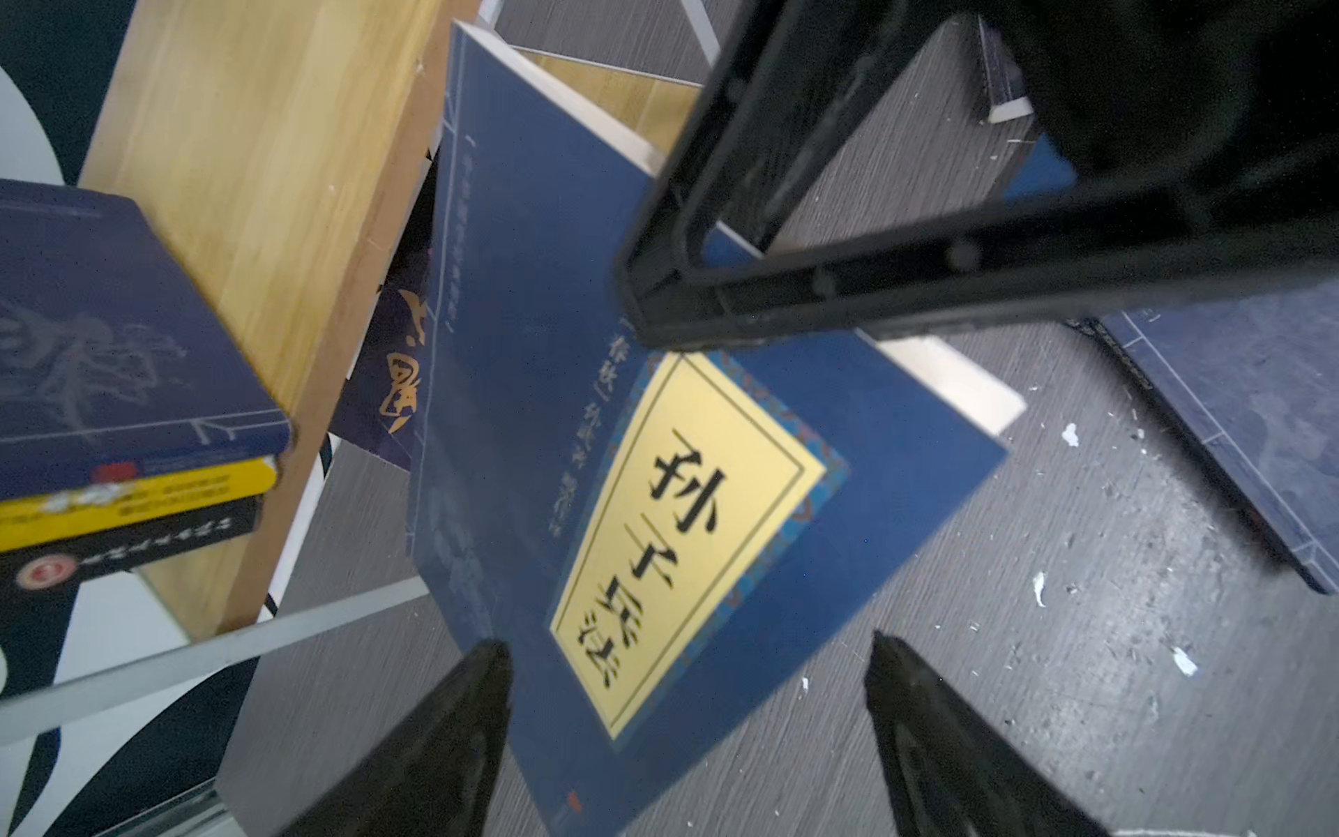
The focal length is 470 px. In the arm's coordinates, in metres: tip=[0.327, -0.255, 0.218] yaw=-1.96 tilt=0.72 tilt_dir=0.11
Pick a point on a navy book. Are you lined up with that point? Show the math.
Navy book: pixel (688, 522)
Spot straight below the gripper: (690, 660)
Offset right in the picture ≈ 0.003 m
Offset up in the picture ≈ 0.028 m
Picture right, in the arm's axes = (cos(yaw), sin(yaw)) = (cos(-1.96), sin(-1.96)) = (-0.379, -0.925)
Picture up, in the arm's axes = (-sin(yaw), cos(yaw)) = (0.925, -0.379)
Move = offset right · picture right + offset up · picture up = 0.003 · (-0.379, -0.925) + 0.028 · (0.925, -0.379) = (0.025, -0.013) m
Goal = tip + move = (0.327, -0.255) + (0.025, -0.013) = (0.352, -0.268) m
Distance to move = √(0.025² + (-0.013)²) = 0.028 m
Lined up (within 0.02 m)? 0.028 ≥ 0.02, so no
